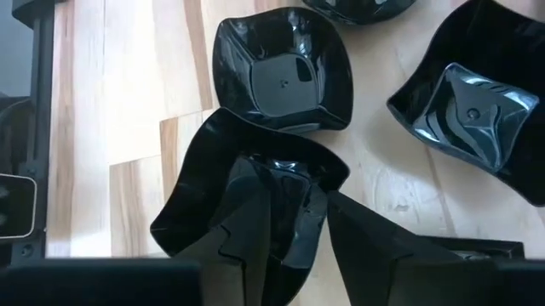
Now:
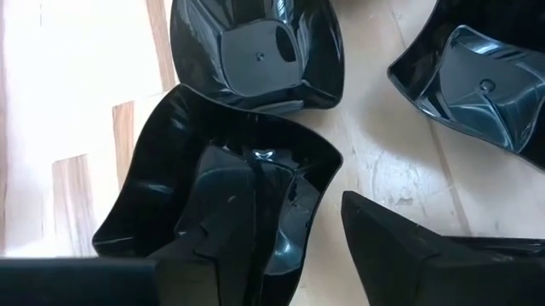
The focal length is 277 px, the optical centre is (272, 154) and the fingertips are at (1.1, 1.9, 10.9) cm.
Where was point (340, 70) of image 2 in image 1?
[349, 98]
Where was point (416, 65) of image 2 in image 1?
[414, 95]
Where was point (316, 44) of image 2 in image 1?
[330, 75]
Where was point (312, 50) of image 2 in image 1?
[326, 80]
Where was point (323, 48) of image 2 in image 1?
[335, 79]
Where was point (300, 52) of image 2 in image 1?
[317, 81]
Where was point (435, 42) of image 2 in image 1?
[430, 77]
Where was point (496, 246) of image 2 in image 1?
[472, 246]
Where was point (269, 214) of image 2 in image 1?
[288, 217]
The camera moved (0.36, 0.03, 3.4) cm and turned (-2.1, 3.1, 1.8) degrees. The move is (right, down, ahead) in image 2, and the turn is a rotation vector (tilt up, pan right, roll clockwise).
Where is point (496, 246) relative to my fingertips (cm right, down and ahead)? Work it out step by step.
Same point in image 1: (472, 246)
Lens distortion: small
Corrected for the turn = (472, 246) rotated by (2.1, -3.1, -1.8) degrees = (451, 226)
Parallax in x = 451 − 496 = -45 px
Pixels from centre = 451 − 272 = 179 px
Depth = (focal length × move right − pixels from centre × move ahead) ÷ parallax = (277 × 0.36 − 179 × 3.4) ÷ (-45) = (99.72 − 608.6) ÷ (-45) = -508.88 ÷ (-45) = 11.3 cm
Right of the camera ≈ 9.3 cm
Down from the camera ≈ 3.8 cm
Offset = (right, down, depth) − fingertips = (9.3, 3.8, 11.3) − (1.1, 1.9, 10.9) = (8.2, 1.9, 0.4) cm
Would closing now pinch that exact spot? no
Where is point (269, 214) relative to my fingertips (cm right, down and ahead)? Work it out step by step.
Same point in image 1: (288, 217)
Lens distortion: small
Corrected for the turn = (288, 217) rotated by (2.1, -3.1, -1.8) degrees = (275, 206)
Parallax in y = 206 − 214 = -8 px, too small to triangulate
Depth ≈ 12.3 cm
Right of the camera = (x − centre x) × depth ÷ focal length = (269 − 272) × 12.3 ÷ 277 = -0.1 cm
Down from the camera = (y − centre y) × depth ÷ focal length = (214 − 154) × 12.3 ÷ 277 = 2.7 cm
Offset = (right, down, depth) − fingertips = (-0.1, 2.7, 12.3) − (1.1, 1.9, 10.9) = (-1.2, 0.8, 1.4) cm
Would closing now pinch that exact spot? maybe
